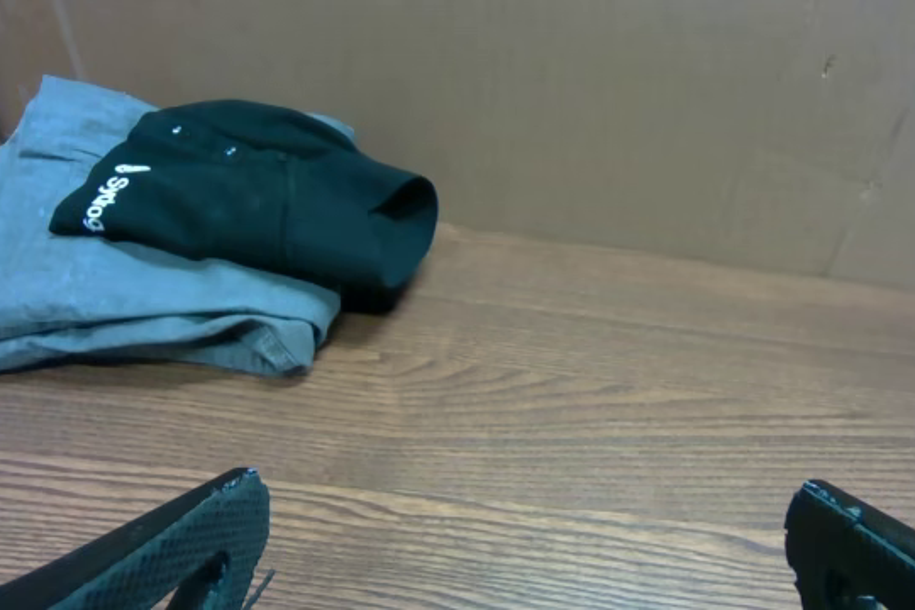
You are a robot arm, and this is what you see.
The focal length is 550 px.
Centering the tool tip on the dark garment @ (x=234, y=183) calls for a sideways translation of 21.0 cm to the left.
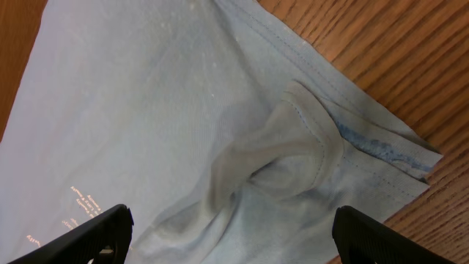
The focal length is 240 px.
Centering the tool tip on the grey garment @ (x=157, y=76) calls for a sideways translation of 6.3 cm to the left.
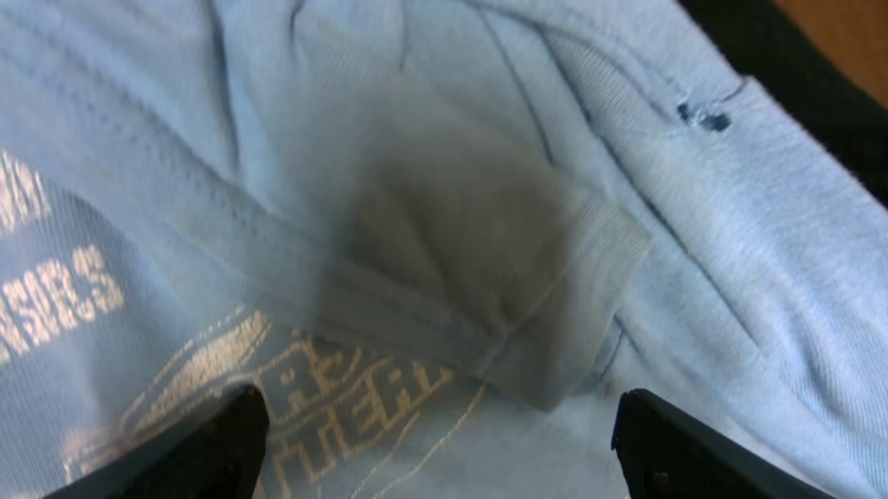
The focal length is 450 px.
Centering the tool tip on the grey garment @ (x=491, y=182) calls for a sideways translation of 1.1 cm to the right.
